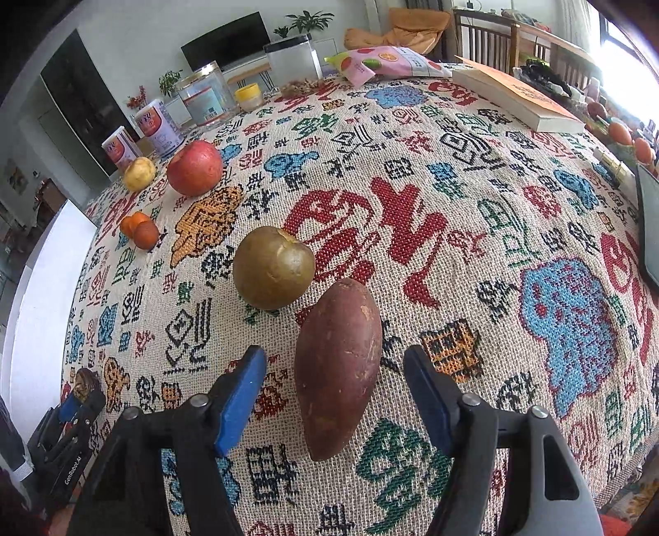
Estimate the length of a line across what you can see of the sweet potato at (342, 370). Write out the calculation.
True size ≈ 3.8 cm
Edge pixels: (293, 364), (377, 375)
Size in pixels = √((377 − 293)² + (375 − 364)²) = 85 px
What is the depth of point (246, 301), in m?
0.142
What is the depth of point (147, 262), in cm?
21.5
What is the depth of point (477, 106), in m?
0.239
